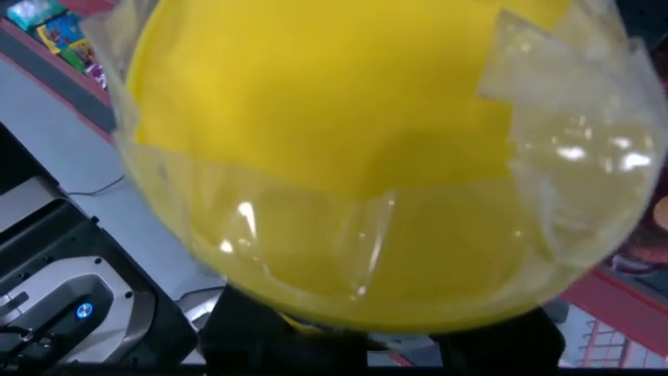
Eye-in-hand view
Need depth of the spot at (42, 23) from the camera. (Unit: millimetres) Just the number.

1098

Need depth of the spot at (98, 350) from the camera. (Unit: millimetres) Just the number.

357

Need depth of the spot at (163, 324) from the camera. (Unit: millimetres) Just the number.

382

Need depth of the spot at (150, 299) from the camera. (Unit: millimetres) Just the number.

380

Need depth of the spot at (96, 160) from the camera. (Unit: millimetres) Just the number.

1529

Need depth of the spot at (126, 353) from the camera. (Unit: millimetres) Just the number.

364

